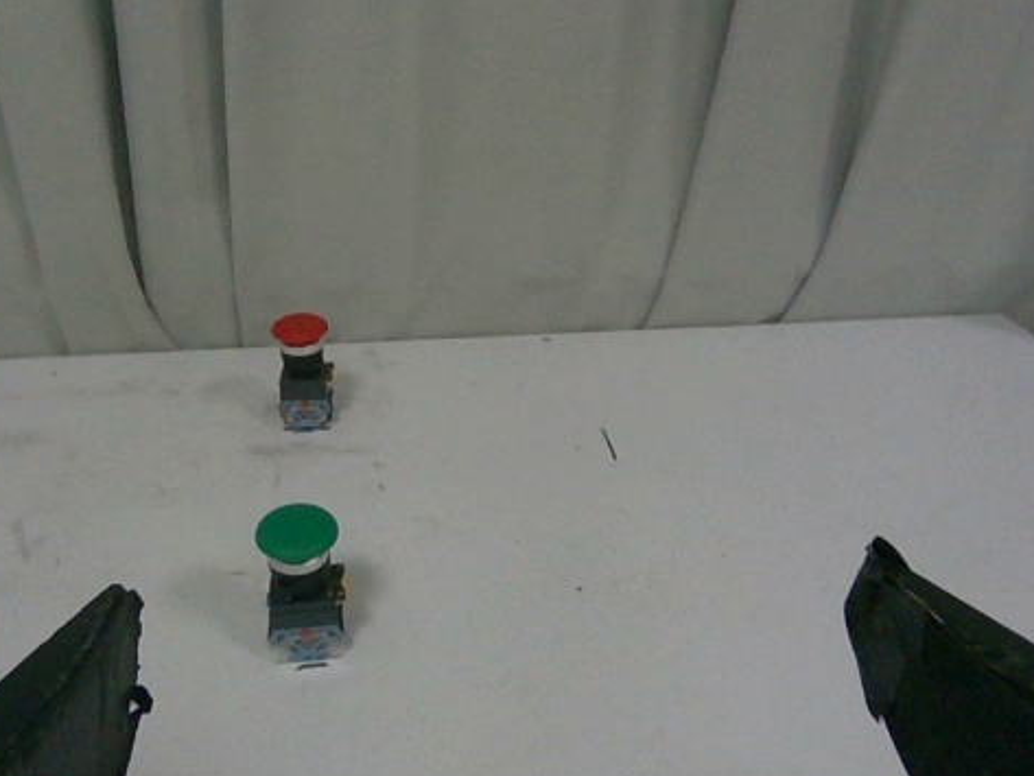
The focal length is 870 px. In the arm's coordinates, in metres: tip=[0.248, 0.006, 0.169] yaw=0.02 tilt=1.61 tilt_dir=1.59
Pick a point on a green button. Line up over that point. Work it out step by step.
Green button: at (294, 534)
Spot straight below the gripper: below the image
Gap right in the image ~ -0.059 m
Gap up in the image ~ 0.248 m
Image right, in the arm's axes = (cos(yaw), sin(yaw)) = (cos(0.02), sin(0.02)) = (1.000, 0.020)
Image up, in the arm's axes = (-sin(yaw), cos(yaw)) = (-0.020, 1.000)
Move = gap right * image right + gap up * image up = -0.059 * (1.000, 0.020) + 0.248 * (-0.020, 1.000) = (-0.064, 0.247) m
Target = tip + move = (0.248, 0.006) + (-0.064, 0.247) = (0.184, 0.253) m
Length of the move = sqrt((-0.064)**2 + 0.247**2) = 0.255 m
Lined up to begin with (within 0.02 m)? 0.255 >= 0.02, so no
